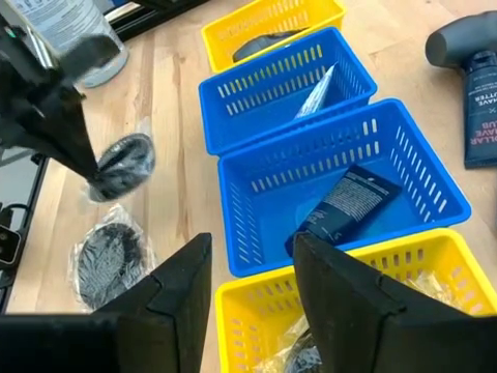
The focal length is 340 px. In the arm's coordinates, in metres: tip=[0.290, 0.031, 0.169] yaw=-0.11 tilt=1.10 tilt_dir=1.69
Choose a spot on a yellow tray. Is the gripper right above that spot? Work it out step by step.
Yellow tray: at (257, 300)
Going straight down, the gripper lands at: (334, 357)
Error right in the picture ≈ -0.040 m
Error up in the picture ≈ 0.032 m
Picture right, in the arm's axes = (cos(yaw), sin(yaw)) = (cos(-0.11), sin(-0.11)) = (0.994, -0.110)
Picture up, in the arm's axes = (-sin(yaw), cos(yaw)) = (0.110, 0.994)
Move = error right × picture right + error up × picture up = -0.040 × (0.994, -0.110) + 0.032 × (0.110, 0.994) = (-0.036, 0.036) m
Goal = tip + move = (0.290, 0.031) + (-0.036, 0.036) = (0.254, 0.067) m
Distance to move = √((-0.036)² + 0.036²) = 0.051 m
Lined up (within 0.02 m)? 0.051 ≥ 0.02, so no
